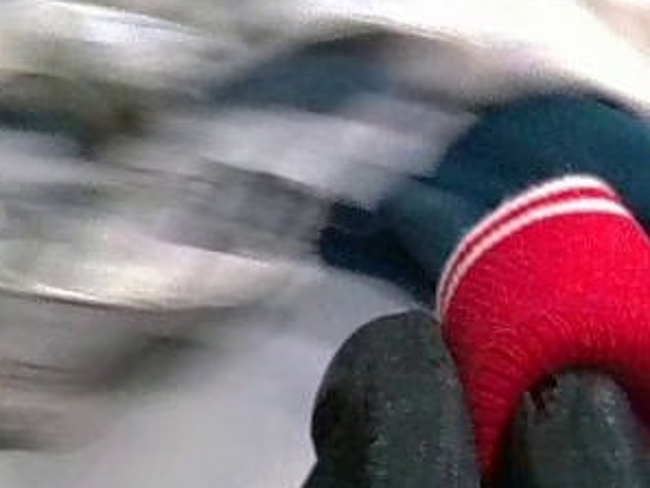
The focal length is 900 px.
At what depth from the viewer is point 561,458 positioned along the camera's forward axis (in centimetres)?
6.5

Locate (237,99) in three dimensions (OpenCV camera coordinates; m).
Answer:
(-0.036, -0.060, 0.378)

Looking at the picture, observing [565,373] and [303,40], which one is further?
[303,40]

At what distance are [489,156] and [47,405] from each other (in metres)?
0.23

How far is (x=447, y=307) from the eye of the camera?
0.282ft

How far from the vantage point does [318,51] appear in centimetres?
40.4

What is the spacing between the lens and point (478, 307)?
8.1 centimetres

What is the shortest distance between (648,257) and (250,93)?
30.9 centimetres

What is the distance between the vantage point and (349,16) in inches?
14.54

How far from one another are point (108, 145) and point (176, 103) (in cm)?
5.0

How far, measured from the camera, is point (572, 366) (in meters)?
0.07

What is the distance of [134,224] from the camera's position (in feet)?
1.16

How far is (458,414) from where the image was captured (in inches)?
2.75

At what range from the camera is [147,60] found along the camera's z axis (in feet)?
1.21

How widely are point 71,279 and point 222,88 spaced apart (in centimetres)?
9.8

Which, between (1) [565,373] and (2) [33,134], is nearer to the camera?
(1) [565,373]

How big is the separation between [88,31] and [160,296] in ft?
0.45

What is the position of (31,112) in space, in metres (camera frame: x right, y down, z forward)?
(-0.127, -0.057, 0.402)

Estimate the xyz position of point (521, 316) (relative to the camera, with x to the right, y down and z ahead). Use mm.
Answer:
(17, 6, 76)

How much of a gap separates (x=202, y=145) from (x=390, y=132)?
4.01 inches

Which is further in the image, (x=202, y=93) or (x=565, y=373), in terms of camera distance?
(x=202, y=93)
